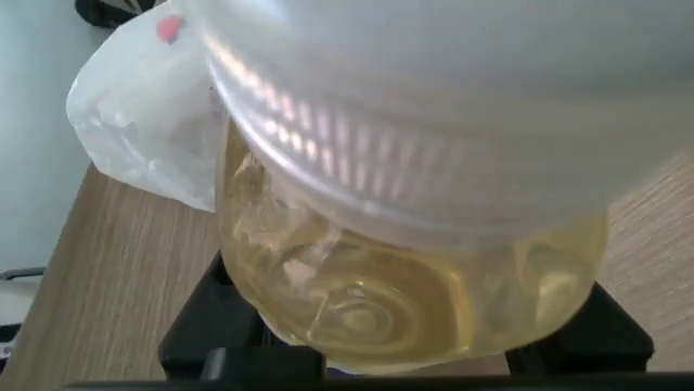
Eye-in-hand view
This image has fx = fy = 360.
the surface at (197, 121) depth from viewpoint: 12.5 inches
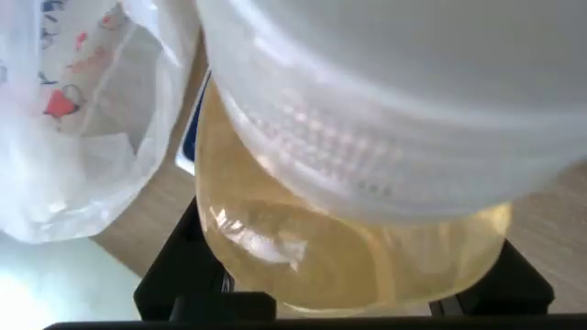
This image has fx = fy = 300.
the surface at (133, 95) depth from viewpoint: 13.2 inches
